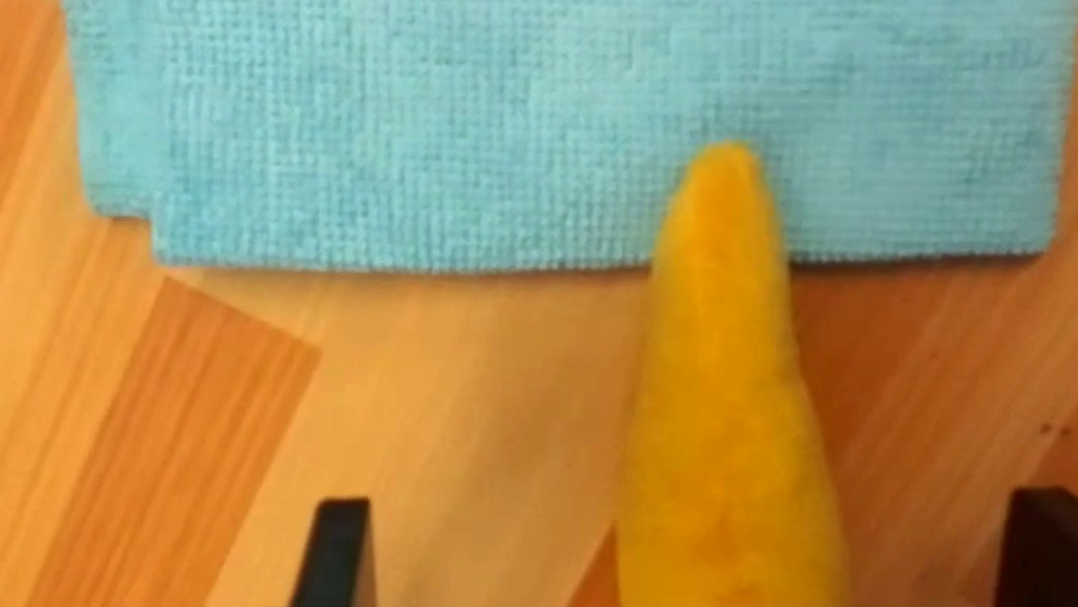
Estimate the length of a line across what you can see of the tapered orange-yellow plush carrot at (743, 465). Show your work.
Real size ≈ 3.1 cm
Opposite edges: (625, 466), (828, 465)
Size in pixels = sqrt((828 - 625)^2 + (466 - 465)^2) = 203 px
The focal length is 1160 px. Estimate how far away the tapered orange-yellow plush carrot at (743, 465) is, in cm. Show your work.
Depth = focal length * real size / size in pixels = 1160 * 3.1 / 203 = 17.7 cm
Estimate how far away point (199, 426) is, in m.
0.210
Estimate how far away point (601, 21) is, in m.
0.180
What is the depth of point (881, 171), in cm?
18.4
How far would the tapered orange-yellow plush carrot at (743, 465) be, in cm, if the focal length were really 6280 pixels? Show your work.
Depth = focal length * real size / size in pixels = 6280 * 3.1 / 203 = 95.9 cm
